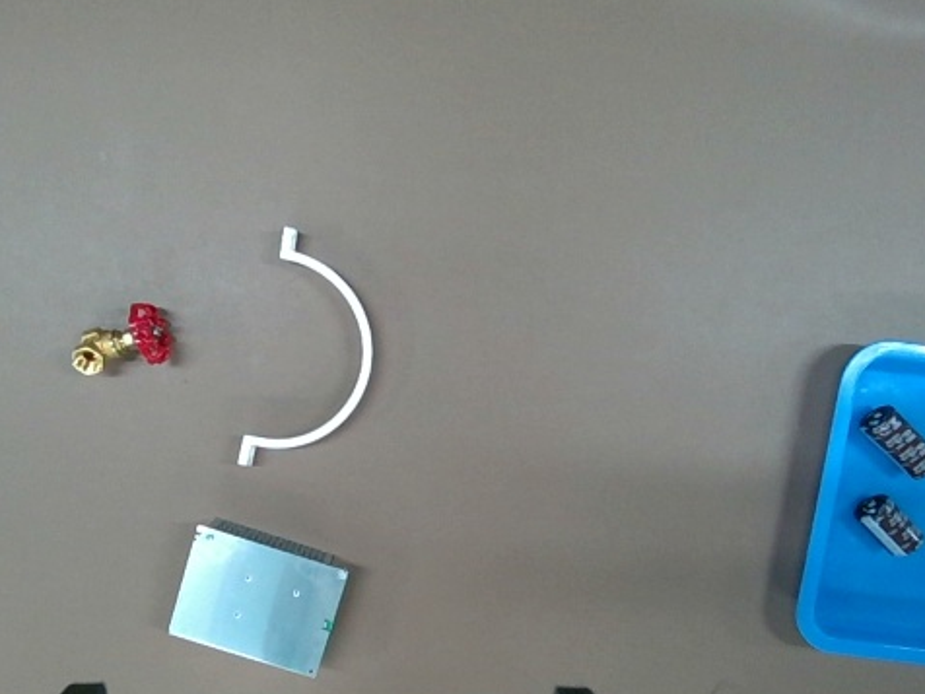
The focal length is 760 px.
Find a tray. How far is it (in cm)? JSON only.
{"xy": [918, 609], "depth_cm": 65.4}
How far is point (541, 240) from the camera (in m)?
0.624
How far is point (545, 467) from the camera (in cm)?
64.7
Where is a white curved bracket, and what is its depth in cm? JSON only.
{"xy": [290, 255], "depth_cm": 61.0}
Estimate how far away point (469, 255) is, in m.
0.626
